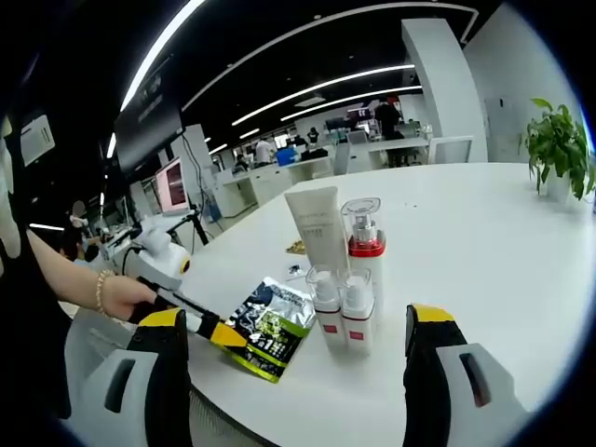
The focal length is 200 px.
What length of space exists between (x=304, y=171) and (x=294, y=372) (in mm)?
2924

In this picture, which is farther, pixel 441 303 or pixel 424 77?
pixel 424 77

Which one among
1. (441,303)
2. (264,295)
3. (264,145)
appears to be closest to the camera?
(441,303)

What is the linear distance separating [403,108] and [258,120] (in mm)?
4125

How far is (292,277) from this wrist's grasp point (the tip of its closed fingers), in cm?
26.6

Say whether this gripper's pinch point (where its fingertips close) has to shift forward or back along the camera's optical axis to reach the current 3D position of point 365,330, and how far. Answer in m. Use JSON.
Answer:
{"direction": "forward", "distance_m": 0.036}

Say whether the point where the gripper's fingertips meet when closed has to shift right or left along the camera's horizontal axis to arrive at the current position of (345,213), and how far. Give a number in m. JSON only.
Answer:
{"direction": "right", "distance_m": 0.038}

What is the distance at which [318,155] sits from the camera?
264.2 cm

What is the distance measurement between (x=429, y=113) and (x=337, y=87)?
313.2cm

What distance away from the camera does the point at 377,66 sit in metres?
3.258

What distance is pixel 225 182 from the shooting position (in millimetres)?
3526

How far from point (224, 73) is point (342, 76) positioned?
276.0cm

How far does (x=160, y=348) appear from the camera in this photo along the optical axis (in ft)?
0.188

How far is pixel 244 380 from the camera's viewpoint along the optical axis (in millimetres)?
194

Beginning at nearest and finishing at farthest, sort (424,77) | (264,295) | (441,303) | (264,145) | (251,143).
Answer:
(441,303) < (264,295) < (424,77) < (264,145) < (251,143)

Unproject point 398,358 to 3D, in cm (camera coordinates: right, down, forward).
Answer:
(12.0, 15.8, 16.8)

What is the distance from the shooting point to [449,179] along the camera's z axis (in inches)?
24.02

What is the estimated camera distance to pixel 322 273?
182 mm

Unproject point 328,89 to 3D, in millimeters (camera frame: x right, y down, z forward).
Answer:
(883, -3611, 4371)

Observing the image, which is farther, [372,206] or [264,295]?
[264,295]

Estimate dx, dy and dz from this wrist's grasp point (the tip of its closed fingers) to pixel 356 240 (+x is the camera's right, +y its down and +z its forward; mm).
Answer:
(50, -38, 64)

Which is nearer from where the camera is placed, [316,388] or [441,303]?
[316,388]

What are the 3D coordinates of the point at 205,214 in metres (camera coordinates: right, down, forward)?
(-1.890, -0.194, 3.838)

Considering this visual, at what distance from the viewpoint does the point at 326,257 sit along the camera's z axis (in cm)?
22.0

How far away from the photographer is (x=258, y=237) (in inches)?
25.42

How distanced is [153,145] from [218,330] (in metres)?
0.762
